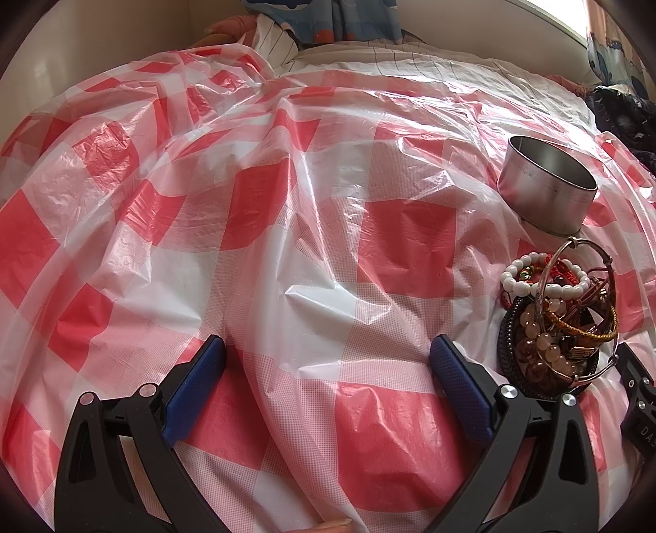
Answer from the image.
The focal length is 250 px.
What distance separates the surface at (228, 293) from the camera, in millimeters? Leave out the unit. 125
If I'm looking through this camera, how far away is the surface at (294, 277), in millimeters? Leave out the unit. 112
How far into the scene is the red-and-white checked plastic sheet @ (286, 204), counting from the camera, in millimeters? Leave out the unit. 122
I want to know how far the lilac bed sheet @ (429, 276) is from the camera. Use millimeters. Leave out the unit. no lilac bed sheet in this image
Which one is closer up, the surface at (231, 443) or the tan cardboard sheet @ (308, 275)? not in frame
